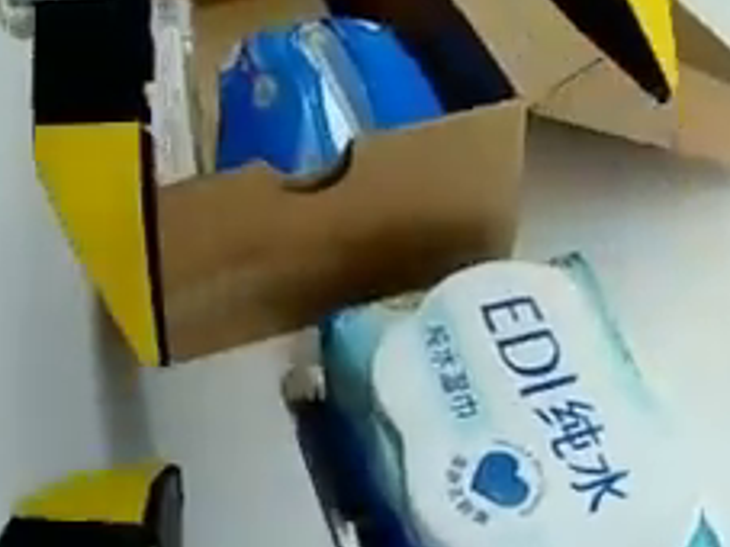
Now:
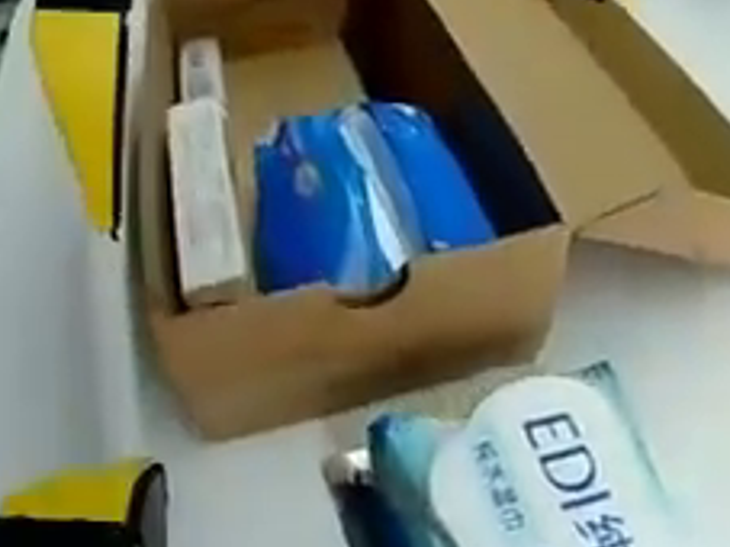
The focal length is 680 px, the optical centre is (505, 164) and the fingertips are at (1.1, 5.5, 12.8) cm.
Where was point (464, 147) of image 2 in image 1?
[427, 55]
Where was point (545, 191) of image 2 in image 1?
[503, 75]
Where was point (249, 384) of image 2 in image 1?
[196, 290]
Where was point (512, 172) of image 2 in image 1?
[469, 61]
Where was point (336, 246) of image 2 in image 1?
[289, 145]
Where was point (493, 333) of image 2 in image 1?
[453, 222]
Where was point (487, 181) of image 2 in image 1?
[447, 79]
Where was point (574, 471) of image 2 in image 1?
[535, 355]
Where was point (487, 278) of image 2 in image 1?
[436, 156]
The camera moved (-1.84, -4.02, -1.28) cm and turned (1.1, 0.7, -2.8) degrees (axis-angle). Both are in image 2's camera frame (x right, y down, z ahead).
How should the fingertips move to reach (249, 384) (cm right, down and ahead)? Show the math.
Same point in image 1: (196, 290)
Lens distortion: too large to triangulate
Estimated depth ≈ 23.2 cm
Right of the camera ≈ -9.6 cm
Down from the camera ≈ 8.2 cm
From the fingertips = (right, down, depth) - fingertips = (-9.6, 8.2, 23.2) - (1.1, 5.5, 12.8) = (-10.7, 2.7, 10.4) cm
Between the fingers? no
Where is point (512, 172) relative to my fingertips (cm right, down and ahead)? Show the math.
Same point in image 1: (469, 61)
Lens distortion: small
Without the rotation = (469, 61) rotated by (-1.1, -0.7, 2.8) degrees = (466, 72)
Shift in y = 72 - 172 = -100 px
Pixels from centre = 72 - 164 = -92 px
Depth = (focal length · move down - pixels from centre · move ahead) / shift = (680 · (-4.02) - (-92) · (-1.28)) / (-100) = (-2733.6 - 117.76) / (-100) = -2851.36 / (-100) = 28.5 cm
Right of the camera = (x - centre x) · depth / focal length = (512 - 505) · 28.5 / 680 = 0.3 cm
Down from the camera = (y - centre y) · depth / focal length = (172 - 164) · 28.5 / 680 = 0.3 cm
From the fingertips = (right, down, depth) - fingertips = (0.3, 0.3, 28.5) - (1.1, 5.5, 12.8) = (-0.8, -5.2, 15.7) cm
Between the fingers? no
